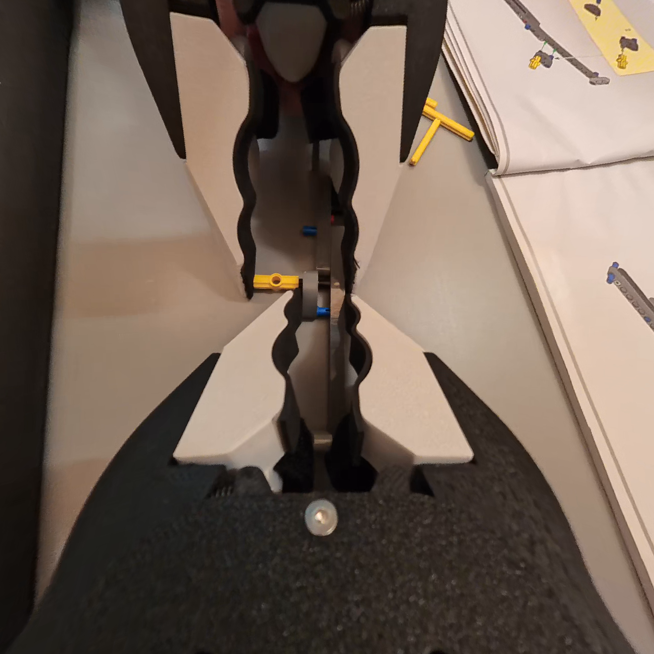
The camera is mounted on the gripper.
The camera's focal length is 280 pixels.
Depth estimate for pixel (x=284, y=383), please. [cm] I'd say 8.2 cm.
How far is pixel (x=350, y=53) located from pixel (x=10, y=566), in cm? I'd say 22.9 cm.
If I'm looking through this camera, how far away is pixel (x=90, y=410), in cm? It's about 13.2 cm away.
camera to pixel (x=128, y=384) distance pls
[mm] It's 136 mm away.
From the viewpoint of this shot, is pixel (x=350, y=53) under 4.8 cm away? No
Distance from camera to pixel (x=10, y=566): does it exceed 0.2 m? No
